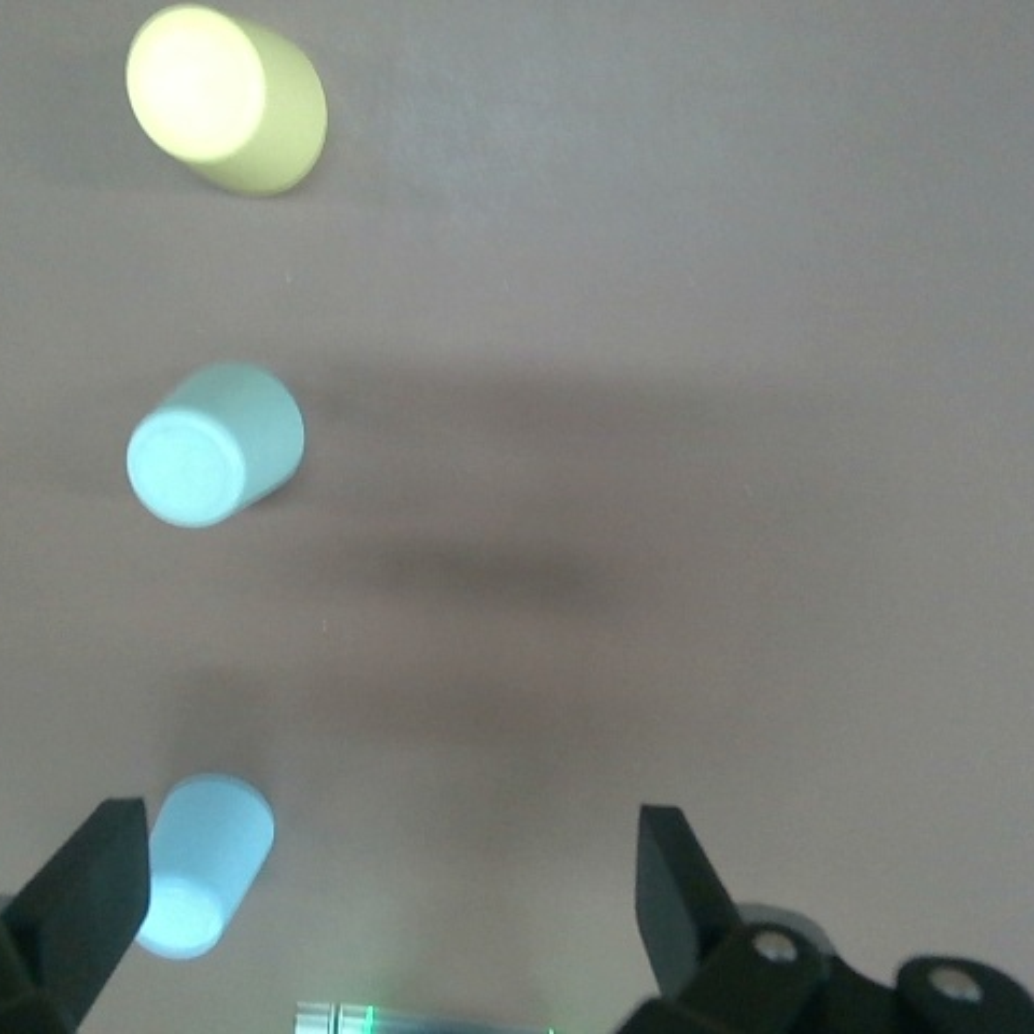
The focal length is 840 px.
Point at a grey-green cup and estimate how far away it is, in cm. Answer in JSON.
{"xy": [207, 446], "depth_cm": 37.5}
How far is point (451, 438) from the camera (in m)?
0.46
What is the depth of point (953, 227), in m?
0.41
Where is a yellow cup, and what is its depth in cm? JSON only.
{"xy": [227, 98], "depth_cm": 33.1}
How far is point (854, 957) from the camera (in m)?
0.56
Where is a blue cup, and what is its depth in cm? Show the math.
Pixel: (203, 862)
Endpoints: (153, 953), (240, 778)
Size in pixels = √((240 − 153)² + (953 − 778)²) = 195 px
Real size ≈ 11.2 cm
Depth = focal length × real size / size in pixels = 840 × 11.2 / 195 = 48.2 cm
